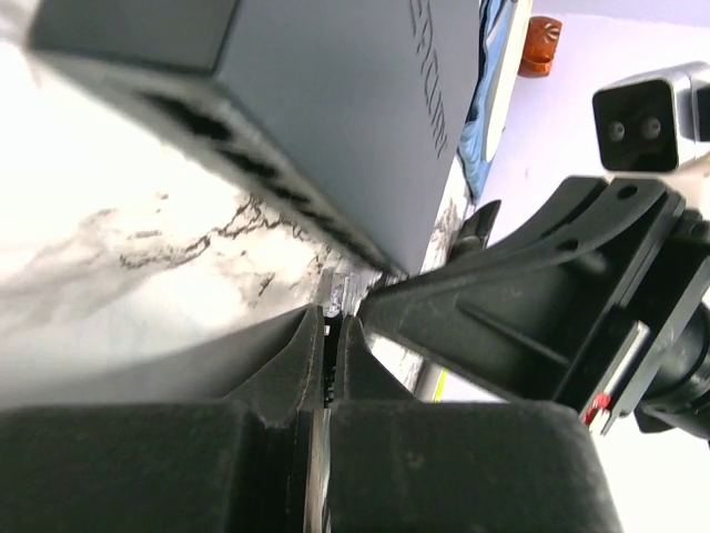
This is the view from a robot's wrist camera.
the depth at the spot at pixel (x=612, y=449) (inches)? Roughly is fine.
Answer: ~25 inches
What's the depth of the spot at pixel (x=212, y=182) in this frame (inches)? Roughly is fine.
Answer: ~3 inches
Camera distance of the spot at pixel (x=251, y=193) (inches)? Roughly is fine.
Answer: ~4 inches
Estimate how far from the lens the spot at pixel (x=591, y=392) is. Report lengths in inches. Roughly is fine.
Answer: ~6 inches
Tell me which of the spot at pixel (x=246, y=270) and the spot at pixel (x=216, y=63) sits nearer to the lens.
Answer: the spot at pixel (x=216, y=63)
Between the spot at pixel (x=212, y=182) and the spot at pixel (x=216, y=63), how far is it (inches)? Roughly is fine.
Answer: ~2 inches
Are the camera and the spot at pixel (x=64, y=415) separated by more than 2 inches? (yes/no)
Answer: no
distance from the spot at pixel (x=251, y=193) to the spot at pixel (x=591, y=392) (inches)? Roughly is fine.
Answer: ~5 inches
